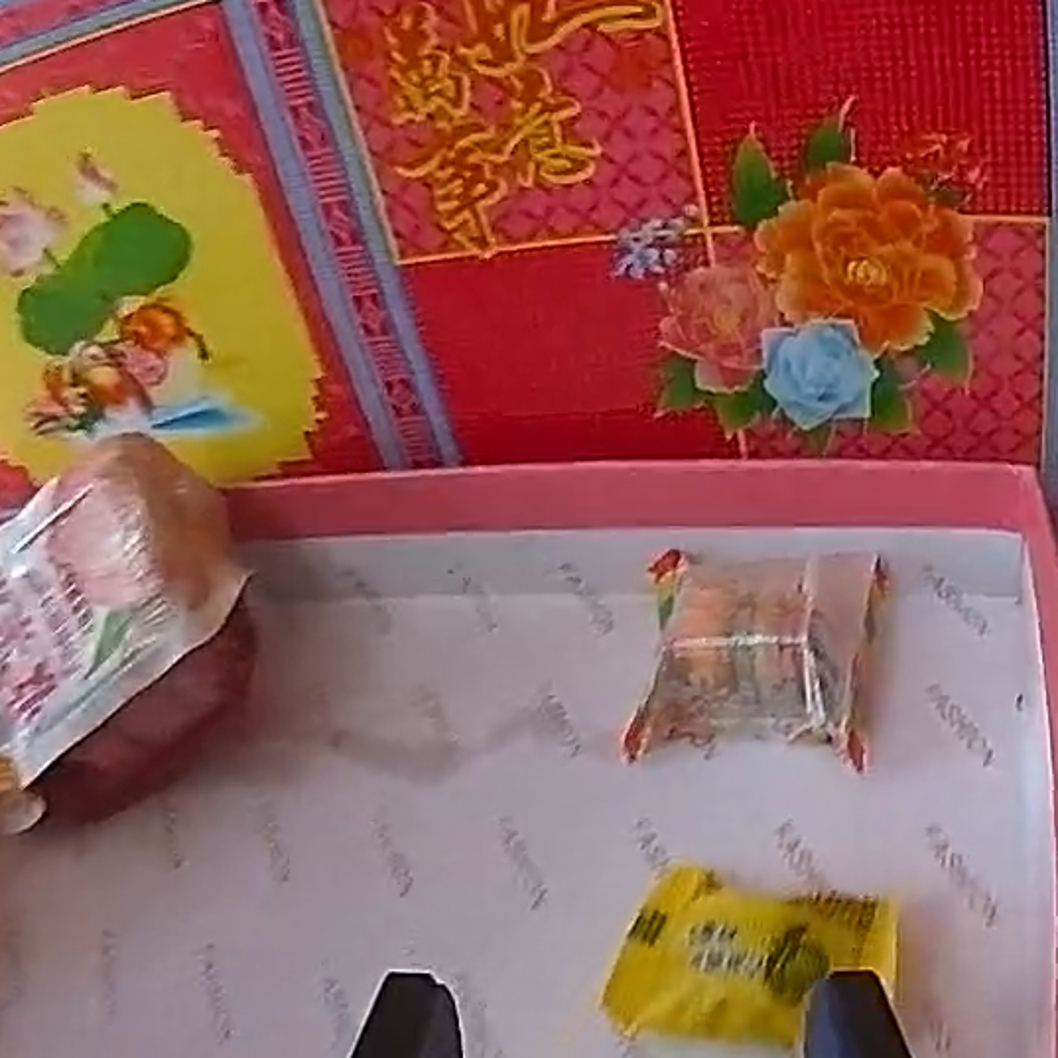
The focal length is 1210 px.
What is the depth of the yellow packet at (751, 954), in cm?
19.1
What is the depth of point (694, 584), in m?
0.234
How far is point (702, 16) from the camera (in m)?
0.186
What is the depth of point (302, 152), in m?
0.218
